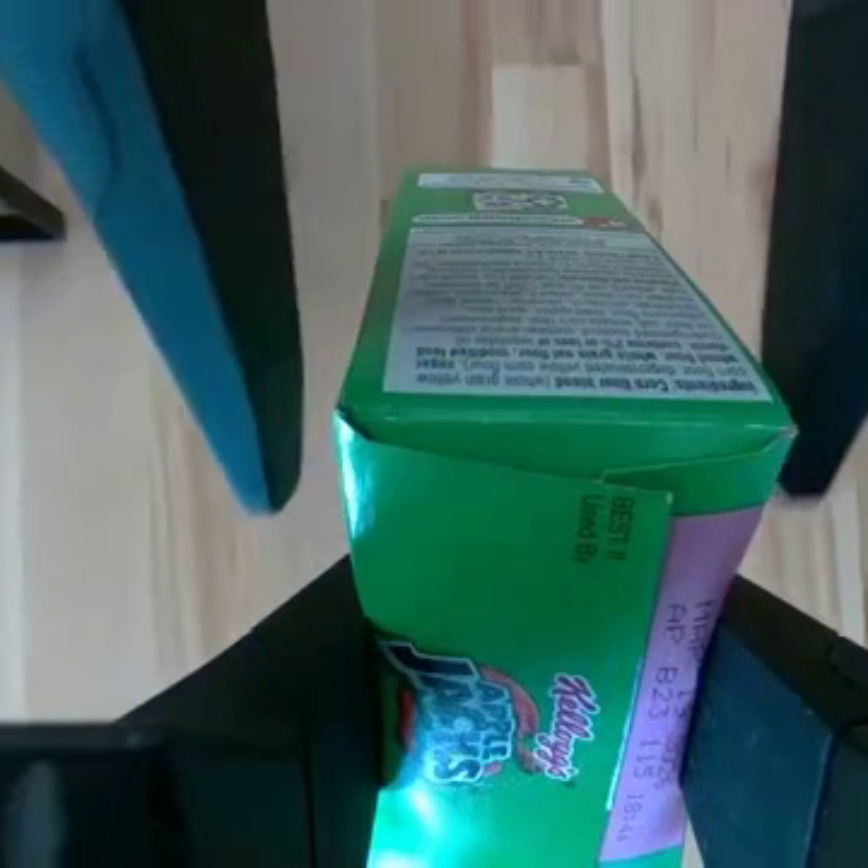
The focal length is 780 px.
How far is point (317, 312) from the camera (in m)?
0.290
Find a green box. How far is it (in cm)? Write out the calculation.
Position in the image: (562, 420)
Opposite edges: (348, 519), (758, 519)
Span in pixels = 758 - 348 = 410 px
Real span ≈ 3.7 cm
Depth = focal length · real span / span in pixels = 780 · 3.7 / 410 = 7.0 cm
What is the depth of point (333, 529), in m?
0.285
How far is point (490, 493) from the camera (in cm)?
6.9
